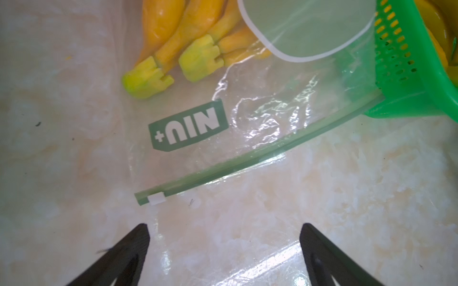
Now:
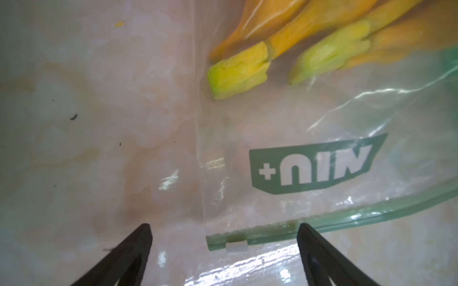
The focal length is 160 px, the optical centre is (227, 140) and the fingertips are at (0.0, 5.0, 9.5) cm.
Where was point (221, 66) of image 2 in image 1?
[127, 75]
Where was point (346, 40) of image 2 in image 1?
[198, 47]
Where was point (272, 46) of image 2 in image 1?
[157, 57]
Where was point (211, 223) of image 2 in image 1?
[137, 184]
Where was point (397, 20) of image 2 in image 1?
[229, 31]
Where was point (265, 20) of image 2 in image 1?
[153, 42]
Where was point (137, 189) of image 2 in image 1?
[87, 170]
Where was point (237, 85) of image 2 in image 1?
[141, 85]
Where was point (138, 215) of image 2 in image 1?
[89, 188]
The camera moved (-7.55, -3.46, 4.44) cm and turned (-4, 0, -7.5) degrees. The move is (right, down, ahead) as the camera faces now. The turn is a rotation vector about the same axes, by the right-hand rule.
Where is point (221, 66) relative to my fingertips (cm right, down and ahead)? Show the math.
Match in image 1: (127, 75)
Lens distortion: small
With the camera's turn undone = (127, 75) rotated by (4, 0, 7.5) degrees = (134, 48)
Parallax in x = 134 − 221 = -87 px
Pixels from centre = 134 − 227 = -93 px
Depth = (focal length × move right − pixels from centre × move ahead) ÷ parallax = (160 × (-7.55) − (-93) × 4.44) ÷ (-87) = (-1208 − (-412.92)) ÷ (-87) = -795.08 ÷ (-87) = 9.1 cm
Right of the camera ≈ -0.3 cm
Down from the camera ≈ -4.0 cm
From the fingertips = (right, down, depth) − fingertips = (-0.3, -4.0, 9.1) − (0.0, 5.0, 9.5) = (-0.3, -9.0, -0.4) cm
Between the fingers? no
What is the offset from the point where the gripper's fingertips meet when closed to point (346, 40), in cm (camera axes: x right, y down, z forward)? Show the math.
Match in image 1: (198, 47)
Lens distortion: small
With the camera's turn undone = (198, 47) rotated by (4, 0, 7.5) degrees = (210, 28)
Parallax in x = 210 − 346 = -136 px
Pixels from centre = 210 − 227 = -17 px
Depth = (focal length × move right − pixels from centre × move ahead) ÷ parallax = (160 × (-7.55) − (-17) × 4.44) ÷ (-136) = (-1208 − (-75.48)) ÷ (-136) = -1132.52 ÷ (-136) = 8.3 cm
Right of the camera ≈ 6.2 cm
Down from the camera ≈ -4.9 cm
From the fingertips = (right, down, depth) − fingertips = (6.2, -4.9, 8.3) − (0.0, 5.0, 9.5) = (6.2, -9.9, -1.2) cm
Between the fingers? no
